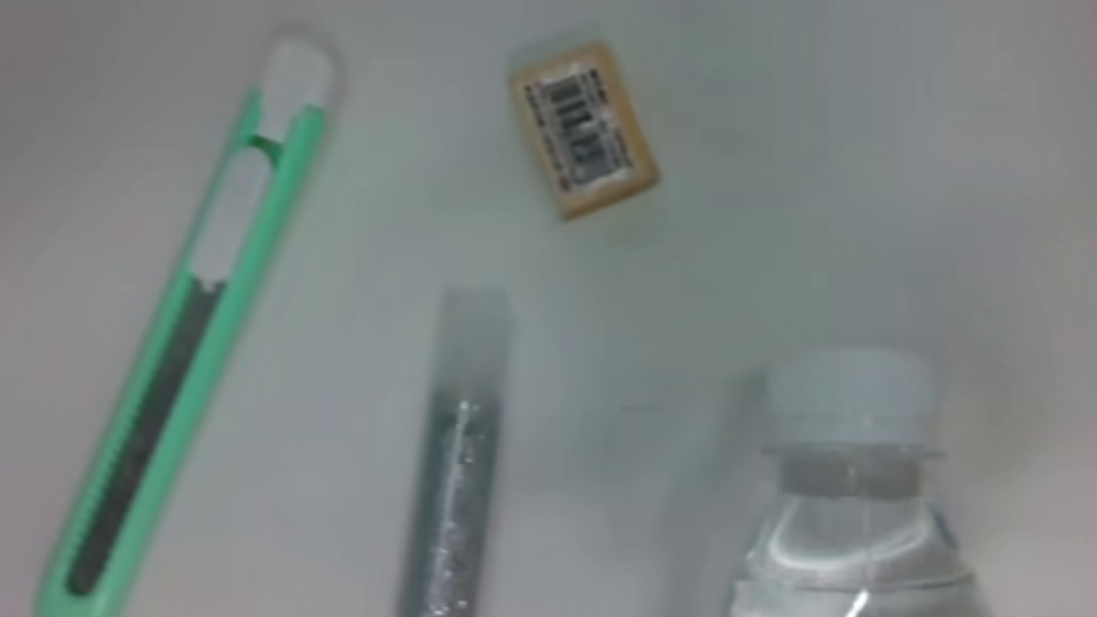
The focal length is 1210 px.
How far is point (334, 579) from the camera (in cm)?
24.1
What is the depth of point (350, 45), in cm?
25.7
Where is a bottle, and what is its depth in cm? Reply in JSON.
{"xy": [856, 599], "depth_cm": 22.6}
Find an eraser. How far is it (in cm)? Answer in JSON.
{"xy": [585, 133], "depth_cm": 24.4}
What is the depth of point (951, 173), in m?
0.255
